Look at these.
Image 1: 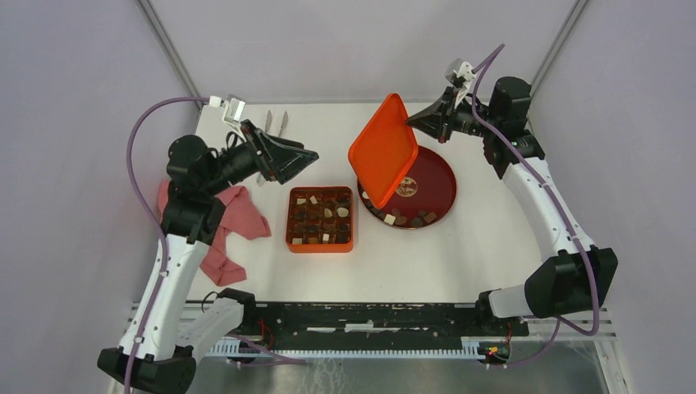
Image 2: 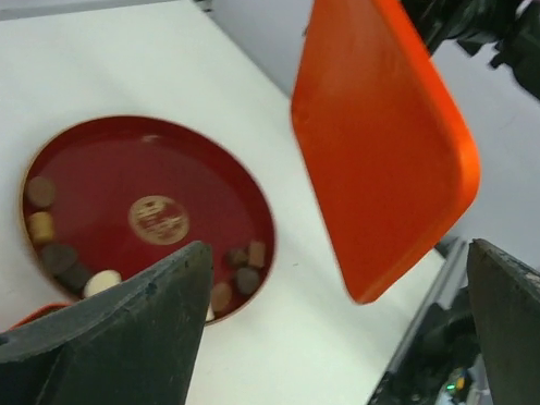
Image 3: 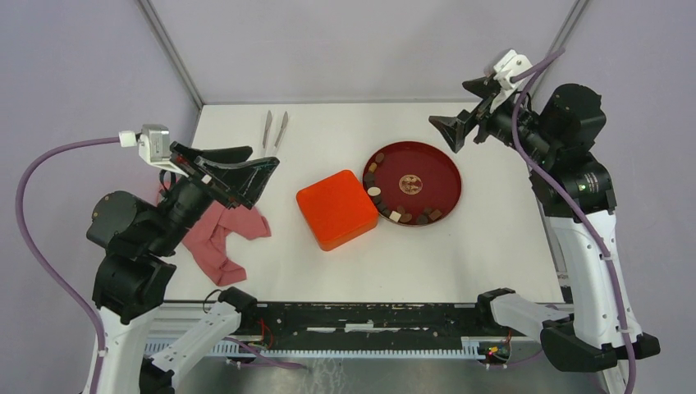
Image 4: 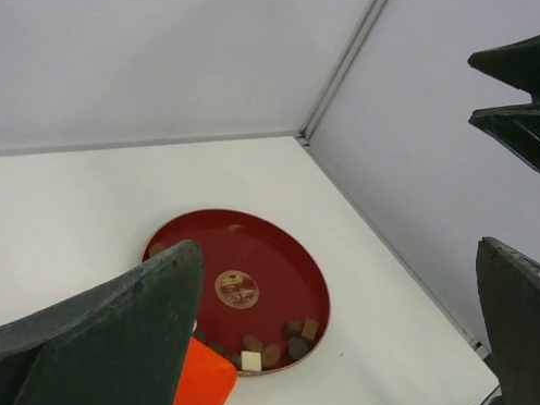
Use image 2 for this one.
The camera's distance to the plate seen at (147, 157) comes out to 65.7 cm.
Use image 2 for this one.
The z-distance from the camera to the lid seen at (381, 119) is 24.9 cm.
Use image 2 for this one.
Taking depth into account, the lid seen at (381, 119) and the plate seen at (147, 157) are 46.4 cm apart.
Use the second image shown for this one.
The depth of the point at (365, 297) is 31.1 cm.
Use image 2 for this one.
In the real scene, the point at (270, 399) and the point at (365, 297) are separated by 29.1 cm, point to point.
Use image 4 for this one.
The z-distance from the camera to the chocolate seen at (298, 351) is 68.4 cm.
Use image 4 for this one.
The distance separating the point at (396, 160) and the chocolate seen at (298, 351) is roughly 53.4 cm.
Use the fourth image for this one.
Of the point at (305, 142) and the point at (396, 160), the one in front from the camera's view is the point at (396, 160).
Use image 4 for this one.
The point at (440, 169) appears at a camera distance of 96.1 cm.
